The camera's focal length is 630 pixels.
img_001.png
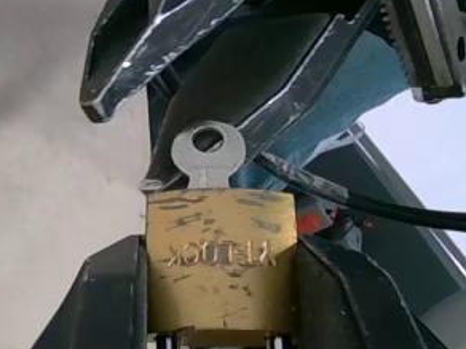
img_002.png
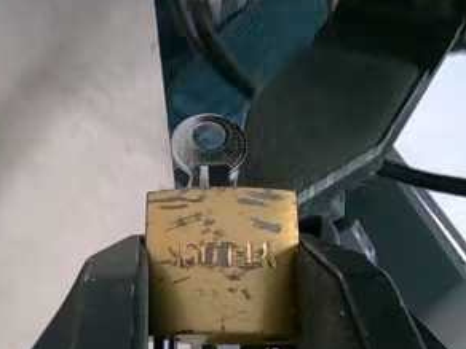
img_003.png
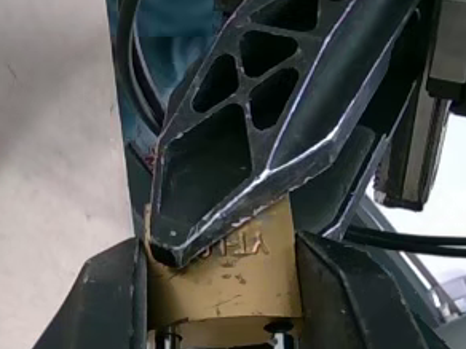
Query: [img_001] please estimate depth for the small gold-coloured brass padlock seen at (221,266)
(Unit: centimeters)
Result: About 9.0 centimetres.
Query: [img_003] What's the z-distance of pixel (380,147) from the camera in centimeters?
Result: It's roughly 12.9 centimetres from the lens.
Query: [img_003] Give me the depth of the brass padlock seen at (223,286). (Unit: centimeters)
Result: Roughly 8.8 centimetres from the viewpoint.
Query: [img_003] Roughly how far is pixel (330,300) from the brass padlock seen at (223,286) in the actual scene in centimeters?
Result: It's about 1.6 centimetres.
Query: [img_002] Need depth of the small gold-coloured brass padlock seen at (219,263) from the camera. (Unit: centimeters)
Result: Maybe 9.6 centimetres.
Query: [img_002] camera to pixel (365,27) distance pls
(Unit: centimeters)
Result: Roughly 14.0 centimetres from the viewpoint.
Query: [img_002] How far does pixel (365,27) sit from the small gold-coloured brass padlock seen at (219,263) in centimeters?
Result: About 7.0 centimetres, straight-line.
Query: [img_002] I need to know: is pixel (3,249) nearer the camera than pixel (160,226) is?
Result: No
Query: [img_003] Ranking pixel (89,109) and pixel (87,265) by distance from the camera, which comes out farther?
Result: Pixel (89,109) is further away.
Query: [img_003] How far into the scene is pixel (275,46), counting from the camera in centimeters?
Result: Roughly 10.1 centimetres from the viewpoint.
